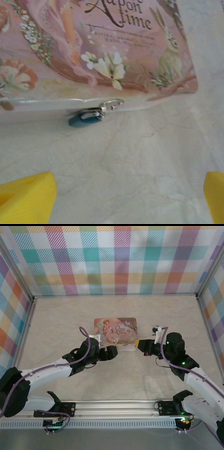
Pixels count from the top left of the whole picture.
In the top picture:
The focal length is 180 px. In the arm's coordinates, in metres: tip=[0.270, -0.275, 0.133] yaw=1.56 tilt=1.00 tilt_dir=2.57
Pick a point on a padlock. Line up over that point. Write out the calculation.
Padlock: pixel (84, 120)
Where the gripper would land: (54, 179)
Error right in the image ~ 0.006 m
Error up in the image ~ 0.051 m
Image right, in the arm's axes = (cos(yaw), sin(yaw)) = (cos(1.56), sin(1.56)) = (0.011, 1.000)
Image up, in the arm's axes = (-sin(yaw), cos(yaw)) = (-1.000, 0.011)
Move = error right * image right + error up * image up = 0.006 * (0.011, 1.000) + 0.051 * (-1.000, 0.011) = (-0.051, 0.007) m
New position = tip + move = (0.270, -0.275) + (-0.051, 0.007) = (0.219, -0.268) m
Length of the move = sqrt((-0.051)**2 + 0.007**2) = 0.051 m
Lined up before moving (within 0.02 m)? 0.051 >= 0.02, so no
